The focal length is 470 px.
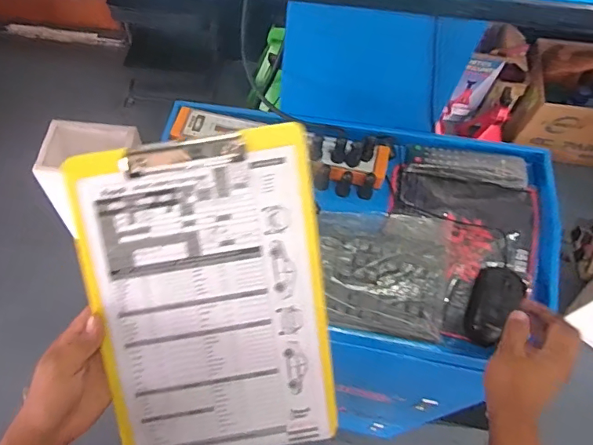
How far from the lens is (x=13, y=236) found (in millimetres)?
1671

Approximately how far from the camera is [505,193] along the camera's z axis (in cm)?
78.3

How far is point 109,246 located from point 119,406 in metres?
0.173

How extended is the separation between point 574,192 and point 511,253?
1605 millimetres

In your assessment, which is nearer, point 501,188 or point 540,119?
point 501,188

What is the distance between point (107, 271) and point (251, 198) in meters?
0.159

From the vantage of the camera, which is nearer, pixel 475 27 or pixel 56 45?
pixel 475 27

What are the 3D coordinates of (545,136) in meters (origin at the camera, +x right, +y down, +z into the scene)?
(0.927, -0.326, 1.961)

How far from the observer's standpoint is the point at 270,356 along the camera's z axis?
1.608 ft

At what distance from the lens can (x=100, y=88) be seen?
2055 millimetres

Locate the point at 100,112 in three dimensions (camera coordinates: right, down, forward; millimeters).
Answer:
(-911, -509, 2059)

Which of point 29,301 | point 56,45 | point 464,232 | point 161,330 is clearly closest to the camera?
point 161,330

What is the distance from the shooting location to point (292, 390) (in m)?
0.502

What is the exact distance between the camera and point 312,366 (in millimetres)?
500

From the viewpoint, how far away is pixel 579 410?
202.1 cm

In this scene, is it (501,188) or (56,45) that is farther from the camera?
(56,45)

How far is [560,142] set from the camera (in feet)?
6.429

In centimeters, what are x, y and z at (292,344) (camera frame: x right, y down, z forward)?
(-0.7, 12.8, 49.1)

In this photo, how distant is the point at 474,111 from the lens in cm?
206.1

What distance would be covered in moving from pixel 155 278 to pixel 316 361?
0.628 feet

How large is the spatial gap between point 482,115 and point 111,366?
6.176 ft

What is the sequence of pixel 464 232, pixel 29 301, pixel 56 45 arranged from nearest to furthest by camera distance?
pixel 464 232 → pixel 29 301 → pixel 56 45

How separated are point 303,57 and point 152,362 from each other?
0.461m
